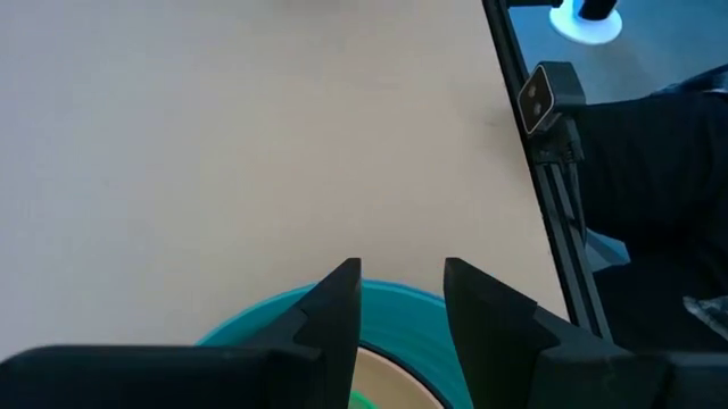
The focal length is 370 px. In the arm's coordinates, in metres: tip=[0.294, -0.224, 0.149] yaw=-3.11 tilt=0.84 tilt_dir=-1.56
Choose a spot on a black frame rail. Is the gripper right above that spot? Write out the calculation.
Black frame rail: pixel (587, 317)
Where the gripper would land: (378, 346)
Error right in the image: about 0.149 m
Error up in the image: about 0.020 m
Image right, in the arm's axes = (cos(yaw), sin(yaw)) = (cos(-3.11), sin(-3.11)) = (-1.000, -0.032)
Image up, in the arm's axes = (-sin(yaw), cos(yaw)) = (0.032, -1.000)
Move = error right * image right + error up * image up = 0.149 * (-1.000, -0.032) + 0.020 * (0.032, -1.000) = (-0.148, -0.025) m
Goal = tip + move = (0.294, -0.224) + (-0.148, -0.025) = (0.146, -0.249) m
Length of the move = sqrt((-0.148)^2 + (-0.025)^2) = 0.150 m
Lined up (within 0.02 m)? 0.150 >= 0.02, so no
